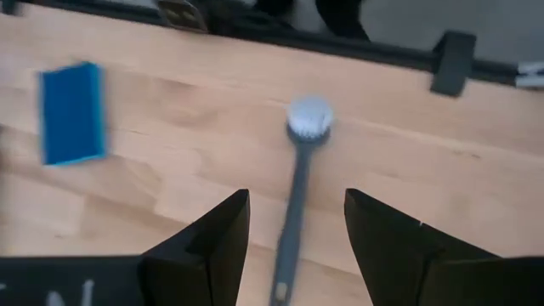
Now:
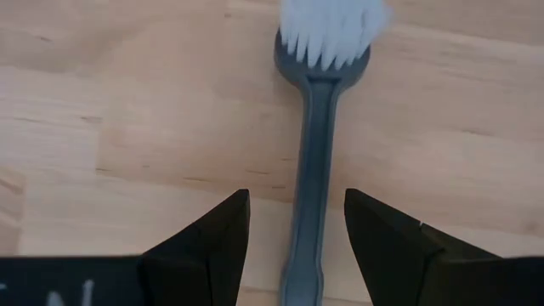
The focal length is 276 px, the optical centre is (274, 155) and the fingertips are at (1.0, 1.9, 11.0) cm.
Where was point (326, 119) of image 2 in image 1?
[306, 160]
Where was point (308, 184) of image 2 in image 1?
[295, 190]
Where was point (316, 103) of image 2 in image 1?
[301, 152]
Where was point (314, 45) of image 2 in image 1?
[300, 125]
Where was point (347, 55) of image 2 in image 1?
[314, 131]
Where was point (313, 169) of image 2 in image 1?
[301, 182]
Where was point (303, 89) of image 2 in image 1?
[296, 145]
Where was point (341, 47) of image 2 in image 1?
[311, 127]
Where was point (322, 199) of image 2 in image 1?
[304, 198]
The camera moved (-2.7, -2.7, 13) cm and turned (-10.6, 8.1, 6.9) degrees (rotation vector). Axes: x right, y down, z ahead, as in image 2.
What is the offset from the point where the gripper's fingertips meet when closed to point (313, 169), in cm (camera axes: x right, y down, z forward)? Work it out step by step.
In image 1: (301, 182)
Lens distortion: small
Without the rotation = (301, 182) rotated by (10.6, -8.1, -6.9) degrees = (262, 130)
Disparity in x = 262 - 313 = -51 px
Pixels from centre = 262 - 274 = -12 px
Depth = (focal length * move right - pixels from centre * move ahead) / disparity = (276 * (-2.7) - (-12) * 13) / (-51) = (-745.2 - (-156)) / (-51) = -589.2 / (-51) = 11.6 cm
Right of the camera = (x - centre x) * depth / focal length = (313 - 274) * 11.6 / 276 = 1.6 cm
Down from the camera = (y - centre y) * depth / focal length = (169 - 155) * 11.6 / 276 = 0.6 cm
From the fingertips = (right, down, depth) - fingertips = (1.6, 0.6, 11.6) - (1.0, 1.9, 11.0) = (0.6, -1.3, 0.6) cm
Between the fingers? maybe
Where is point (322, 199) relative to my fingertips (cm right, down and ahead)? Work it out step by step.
In image 1: (304, 198)
Lens distortion: small
Without the rotation = (304, 198) rotated by (10.6, -8.1, -6.9) degrees = (267, 145)
Disparity in x = 267 - 322 = -55 px
Pixels from centre = 267 - 274 = -7 px
Depth = (focal length * move right - pixels from centre * move ahead) / disparity = (276 * (-2.7) - (-7) * 13) / (-55) = (-745.2 - (-91)) / (-55) = -654.2 / (-55) = 11.9 cm
Right of the camera = (x - centre x) * depth / focal length = (322 - 274) * 11.9 / 276 = 2.1 cm
Down from the camera = (y - centre y) * depth / focal length = (199 - 155) * 11.9 / 276 = 1.9 cm
From the fingertips = (right, down, depth) - fingertips = (2.1, 1.9, 11.9) - (1.0, 1.9, 11.0) = (1.1, 0.0, 0.9) cm
Between the fingers? maybe
